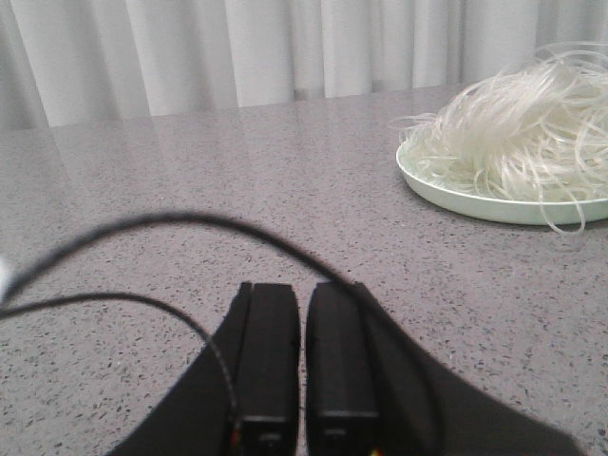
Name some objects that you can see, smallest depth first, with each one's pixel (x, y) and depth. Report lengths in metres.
1. pale green plate: [528, 213]; 0.284 m
2. white rice noodles: [538, 132]; 0.300 m

